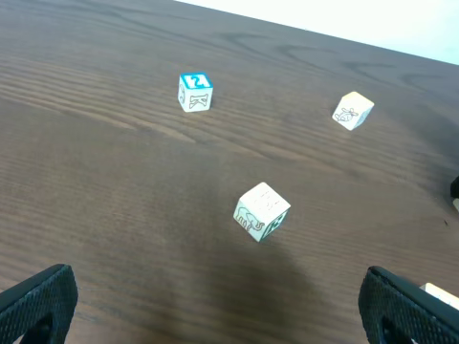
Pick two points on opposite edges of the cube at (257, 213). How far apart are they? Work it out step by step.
Physical size ≈ 3.7 cm
Opposite edges: (244, 227), (277, 194)
Size in the image = sqrt((277 - 244)^2 + (227 - 194)^2) = 47 px
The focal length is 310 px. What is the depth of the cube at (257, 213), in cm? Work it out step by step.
Depth = focal length * physical size / size in the image = 310 * 3.7 / 47 = 24.4 cm
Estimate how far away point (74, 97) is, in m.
0.33
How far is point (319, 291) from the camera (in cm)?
23.1
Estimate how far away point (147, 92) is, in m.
0.36
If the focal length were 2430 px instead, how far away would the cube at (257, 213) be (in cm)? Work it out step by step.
Depth = focal length * physical size / size in the image = 2430 * 3.7 / 47 = 191.3 cm
